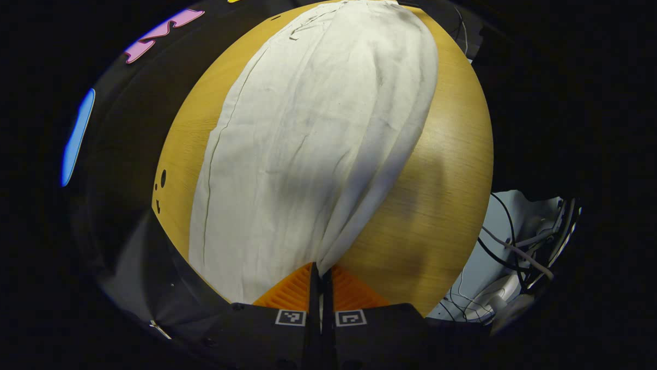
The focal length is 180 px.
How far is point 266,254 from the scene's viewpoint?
164 mm

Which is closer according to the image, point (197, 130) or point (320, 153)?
point (320, 153)

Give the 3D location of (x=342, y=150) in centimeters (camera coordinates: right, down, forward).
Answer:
(1.3, -3.5, 15.2)

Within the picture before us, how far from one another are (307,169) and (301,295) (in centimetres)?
11.8

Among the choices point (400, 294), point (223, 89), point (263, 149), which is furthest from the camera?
point (223, 89)

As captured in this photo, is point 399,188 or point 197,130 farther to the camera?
point 197,130

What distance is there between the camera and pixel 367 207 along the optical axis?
0.451 feet

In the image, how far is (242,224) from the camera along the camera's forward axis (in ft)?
0.602

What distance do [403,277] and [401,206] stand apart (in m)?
0.071

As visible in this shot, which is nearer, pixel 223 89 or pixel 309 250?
pixel 309 250

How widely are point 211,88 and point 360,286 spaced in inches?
19.22

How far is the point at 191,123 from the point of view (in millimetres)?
286

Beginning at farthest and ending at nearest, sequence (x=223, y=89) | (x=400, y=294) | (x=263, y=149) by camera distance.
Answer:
1. (x=223, y=89)
2. (x=263, y=149)
3. (x=400, y=294)

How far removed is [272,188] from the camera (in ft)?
0.554

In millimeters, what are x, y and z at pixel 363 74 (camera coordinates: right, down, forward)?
(40, -138, 153)

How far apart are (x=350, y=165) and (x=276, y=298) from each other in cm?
12.7

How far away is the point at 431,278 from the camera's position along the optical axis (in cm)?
11.2

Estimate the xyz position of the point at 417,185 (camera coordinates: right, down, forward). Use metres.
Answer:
(0.072, 0.000, 0.129)

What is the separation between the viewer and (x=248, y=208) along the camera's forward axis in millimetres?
182

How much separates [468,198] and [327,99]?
0.560ft

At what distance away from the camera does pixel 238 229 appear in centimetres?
18.5

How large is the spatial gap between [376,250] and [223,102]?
1.116 feet

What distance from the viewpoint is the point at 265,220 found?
0.554ft
